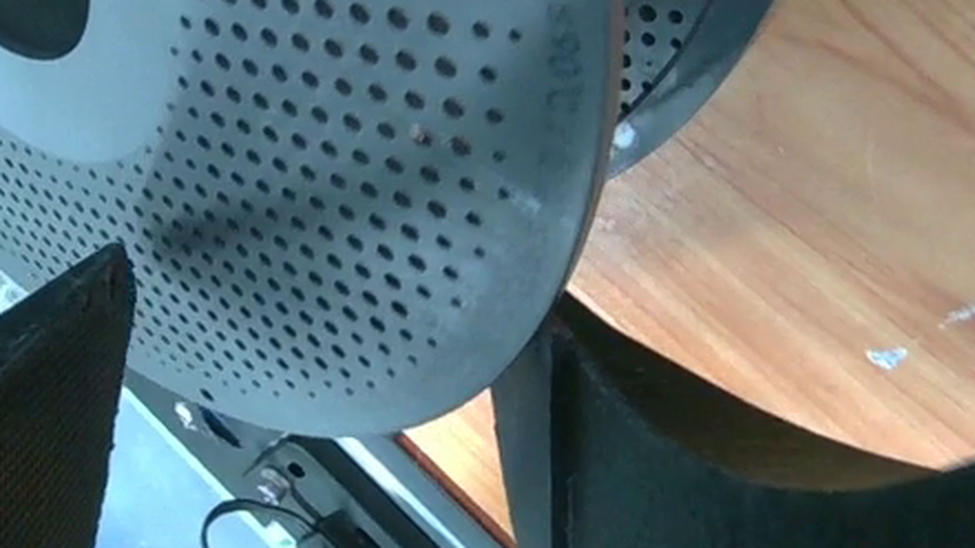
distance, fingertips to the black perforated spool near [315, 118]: 5.0 cm
